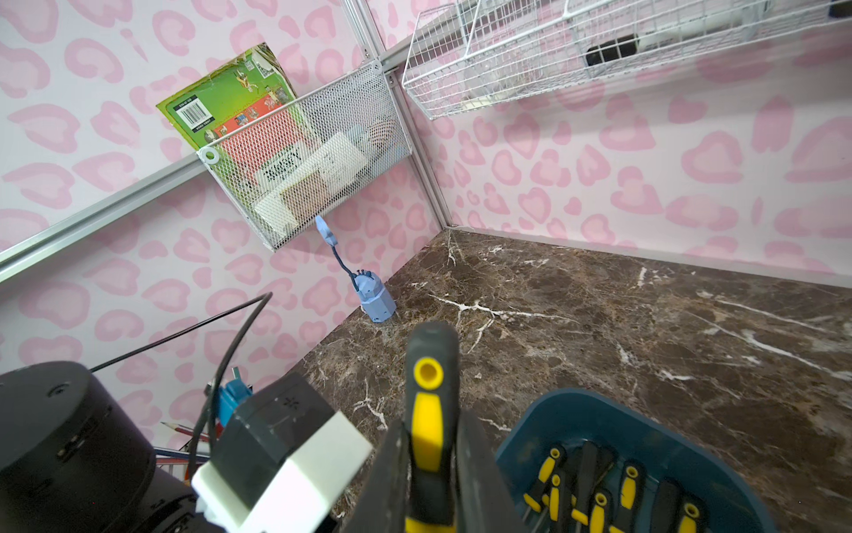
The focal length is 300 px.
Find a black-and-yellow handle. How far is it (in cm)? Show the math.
Pixel: (433, 341)
Endpoints: (405, 427), (456, 427)
Size in pixels = 456 − 405 = 51 px
Actual size ≈ 1.5 cm
Depth = focal length × actual size ÷ size in pixels = 300 × 1.5 ÷ 51 = 8.8 cm
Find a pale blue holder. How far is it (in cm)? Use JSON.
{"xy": [377, 300], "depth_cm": 59.8}
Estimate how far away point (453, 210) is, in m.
0.816
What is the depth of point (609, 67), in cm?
26.4
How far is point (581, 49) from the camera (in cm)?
25.9
